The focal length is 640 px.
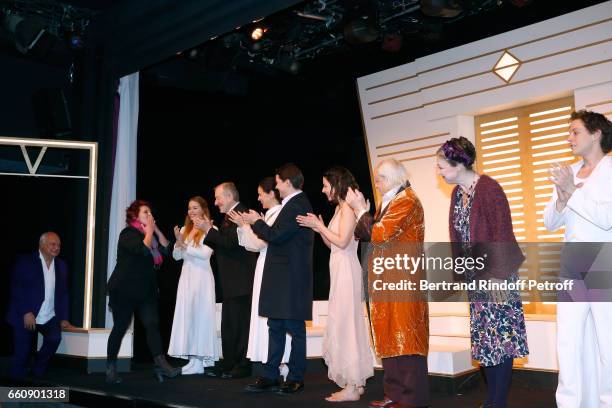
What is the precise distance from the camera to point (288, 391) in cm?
420

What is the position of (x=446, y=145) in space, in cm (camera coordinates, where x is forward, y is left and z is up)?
(321, -71, 29)

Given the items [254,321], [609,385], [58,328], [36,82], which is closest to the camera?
[609,385]

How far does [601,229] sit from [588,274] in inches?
8.5

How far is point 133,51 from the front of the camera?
6.16 metres

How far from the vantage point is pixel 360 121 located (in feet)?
24.7

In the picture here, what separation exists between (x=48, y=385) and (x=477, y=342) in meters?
3.64

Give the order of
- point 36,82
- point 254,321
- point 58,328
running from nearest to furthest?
point 254,321, point 58,328, point 36,82

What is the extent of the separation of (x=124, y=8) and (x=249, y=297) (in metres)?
3.19

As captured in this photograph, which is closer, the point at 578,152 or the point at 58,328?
the point at 578,152

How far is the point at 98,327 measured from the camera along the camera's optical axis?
6238 mm

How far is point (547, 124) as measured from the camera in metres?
5.87

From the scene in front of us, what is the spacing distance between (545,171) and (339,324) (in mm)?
2891

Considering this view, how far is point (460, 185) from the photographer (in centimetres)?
324

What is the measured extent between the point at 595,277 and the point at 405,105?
13.9ft

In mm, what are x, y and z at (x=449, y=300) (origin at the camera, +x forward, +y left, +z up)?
(5973, -1346, -905)

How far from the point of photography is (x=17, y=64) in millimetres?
7328

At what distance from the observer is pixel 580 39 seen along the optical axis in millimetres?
5359

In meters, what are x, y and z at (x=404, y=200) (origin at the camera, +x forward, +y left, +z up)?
(3.39, -0.52, 0.02)

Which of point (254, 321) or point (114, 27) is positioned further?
point (114, 27)

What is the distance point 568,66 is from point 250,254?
3.14 meters

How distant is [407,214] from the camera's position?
3.36 metres
